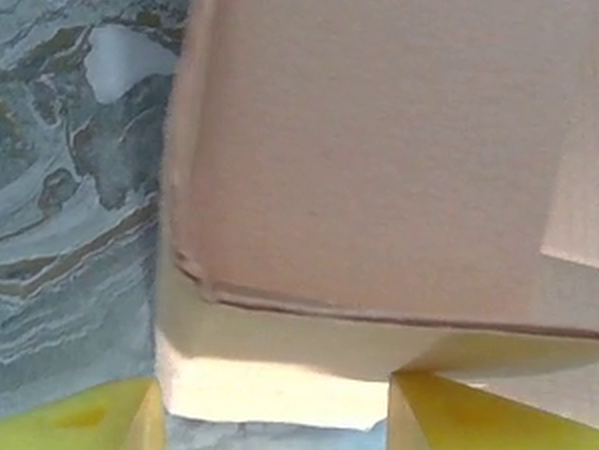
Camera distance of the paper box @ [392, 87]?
0.077 metres.
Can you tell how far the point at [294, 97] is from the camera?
0.077 metres.
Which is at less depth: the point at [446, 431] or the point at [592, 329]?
The point at [446, 431].
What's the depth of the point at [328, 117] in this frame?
0.077 metres.
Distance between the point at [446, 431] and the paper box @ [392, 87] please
0.033 metres.
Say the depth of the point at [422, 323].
0.077 metres.
